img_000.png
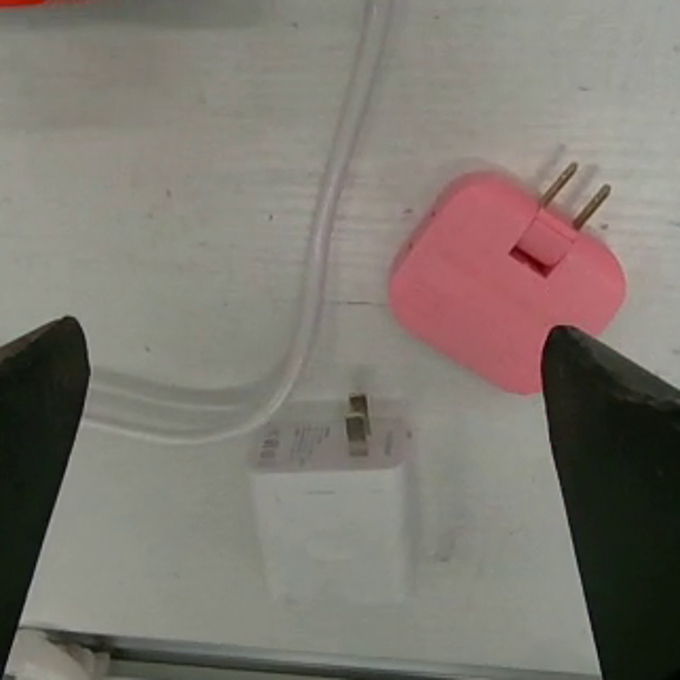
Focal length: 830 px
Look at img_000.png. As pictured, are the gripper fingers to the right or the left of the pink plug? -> Left.
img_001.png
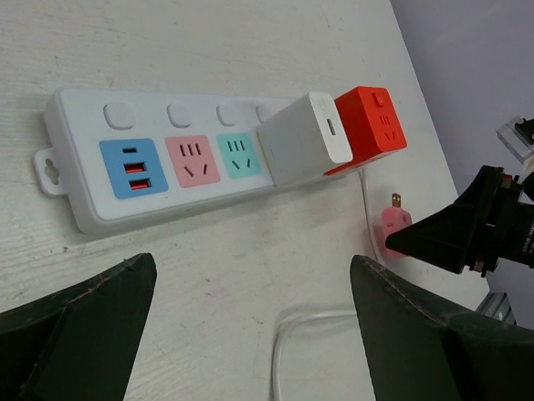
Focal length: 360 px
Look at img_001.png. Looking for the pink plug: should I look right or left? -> Right.
